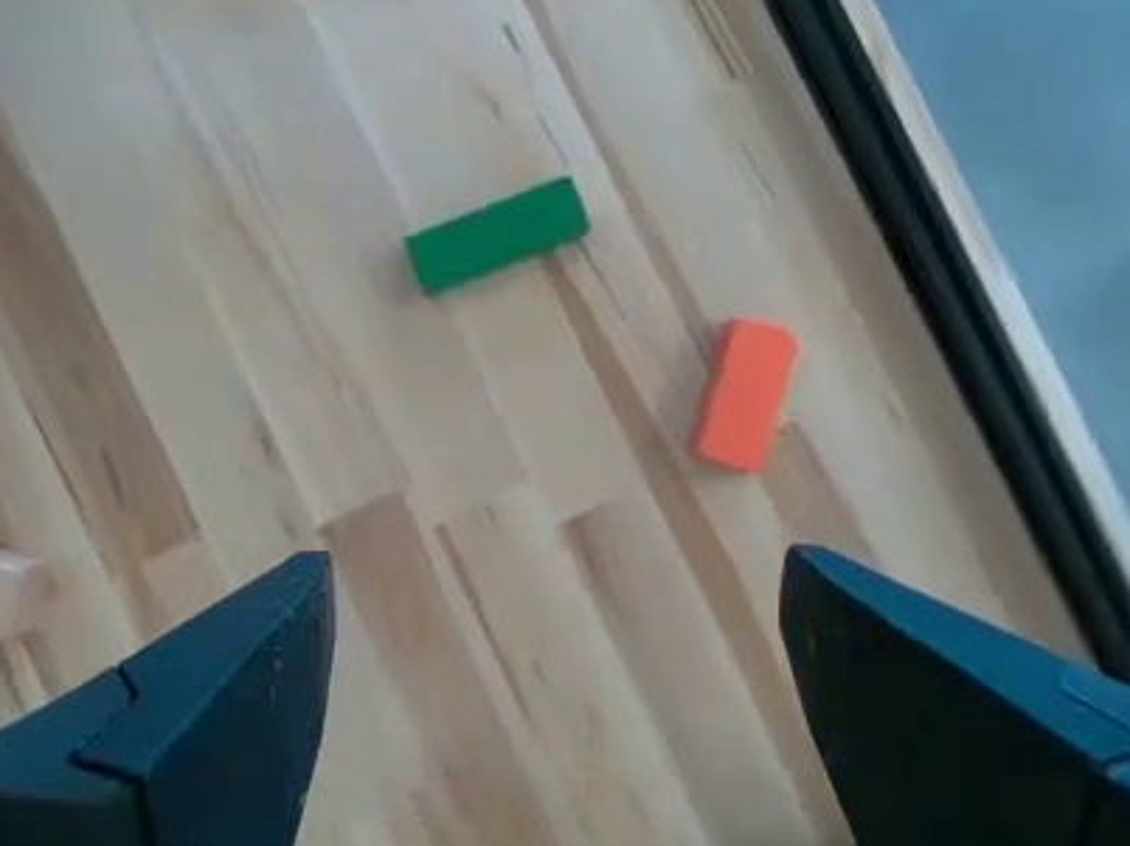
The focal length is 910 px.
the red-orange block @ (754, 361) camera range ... 38 centimetres
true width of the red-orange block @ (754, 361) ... 3 centimetres
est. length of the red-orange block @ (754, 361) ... 6 centimetres
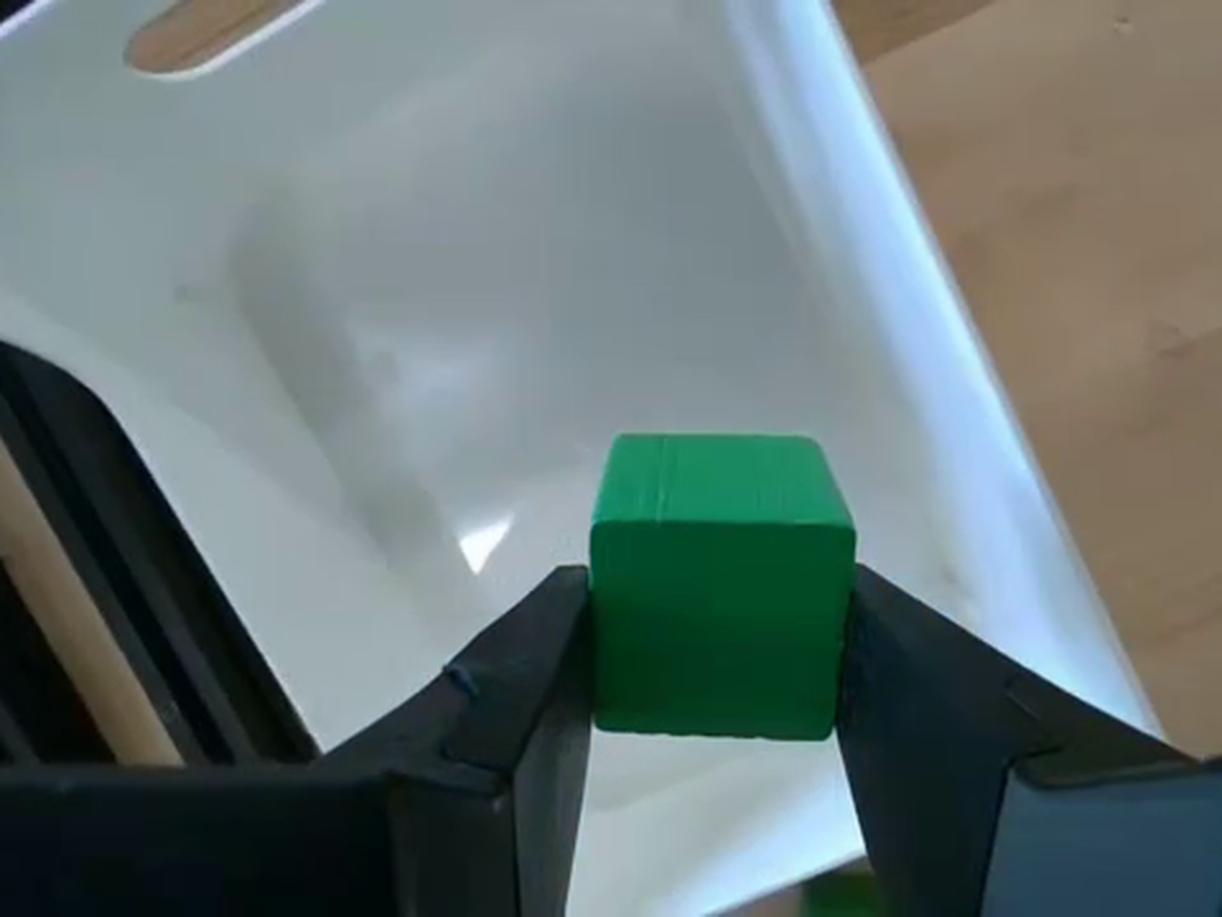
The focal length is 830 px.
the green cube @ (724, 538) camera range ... 9 centimetres
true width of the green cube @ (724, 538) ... 3 centimetres
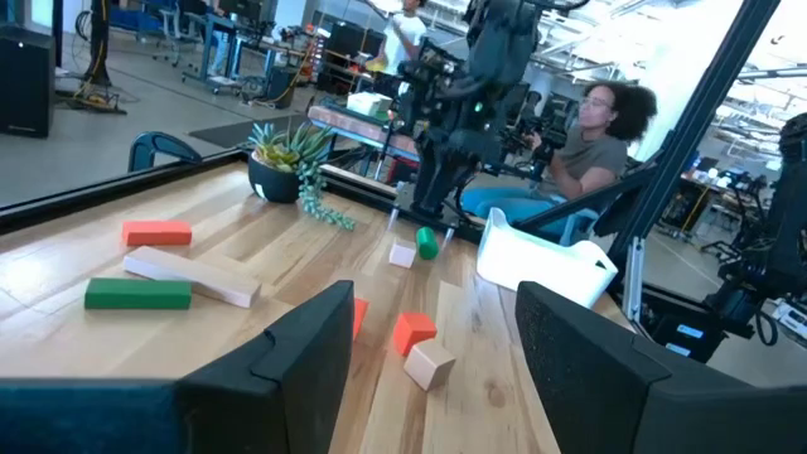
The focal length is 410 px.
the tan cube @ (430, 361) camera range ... 35 centimetres
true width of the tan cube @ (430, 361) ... 4 centimetres
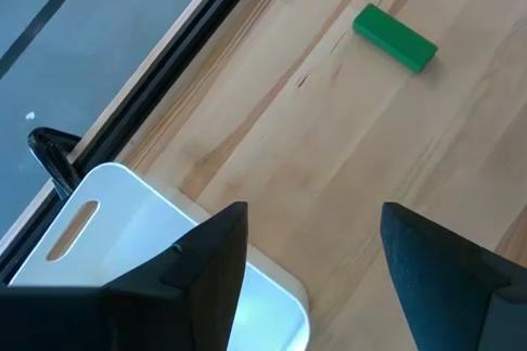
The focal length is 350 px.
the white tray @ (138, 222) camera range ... 33 centimetres
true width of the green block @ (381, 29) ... 3 centimetres
